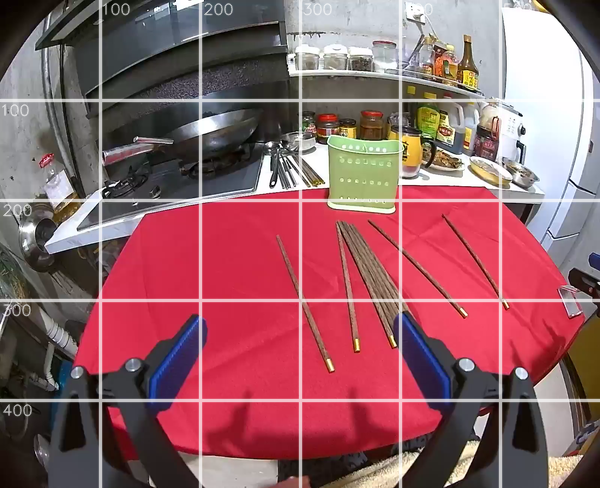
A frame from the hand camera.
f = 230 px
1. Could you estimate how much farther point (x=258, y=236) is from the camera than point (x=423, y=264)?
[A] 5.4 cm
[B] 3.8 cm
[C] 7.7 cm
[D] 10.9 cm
C
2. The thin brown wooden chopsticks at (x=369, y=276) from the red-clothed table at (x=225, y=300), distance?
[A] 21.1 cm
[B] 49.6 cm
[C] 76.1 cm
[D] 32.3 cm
A
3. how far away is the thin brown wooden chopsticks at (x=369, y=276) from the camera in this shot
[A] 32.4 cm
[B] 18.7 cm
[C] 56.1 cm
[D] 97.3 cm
A
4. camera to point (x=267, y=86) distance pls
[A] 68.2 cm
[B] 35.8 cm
A
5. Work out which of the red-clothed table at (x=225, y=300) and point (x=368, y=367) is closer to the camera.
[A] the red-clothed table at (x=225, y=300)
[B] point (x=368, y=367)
B
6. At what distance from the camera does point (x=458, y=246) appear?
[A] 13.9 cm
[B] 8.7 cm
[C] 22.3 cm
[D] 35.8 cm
D
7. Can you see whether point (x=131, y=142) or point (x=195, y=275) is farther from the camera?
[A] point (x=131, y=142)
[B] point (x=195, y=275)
A
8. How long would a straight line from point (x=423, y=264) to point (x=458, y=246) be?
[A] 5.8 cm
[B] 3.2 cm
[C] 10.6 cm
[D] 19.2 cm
C
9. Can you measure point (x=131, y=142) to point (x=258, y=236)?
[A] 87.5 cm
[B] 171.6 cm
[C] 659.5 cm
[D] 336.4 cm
A
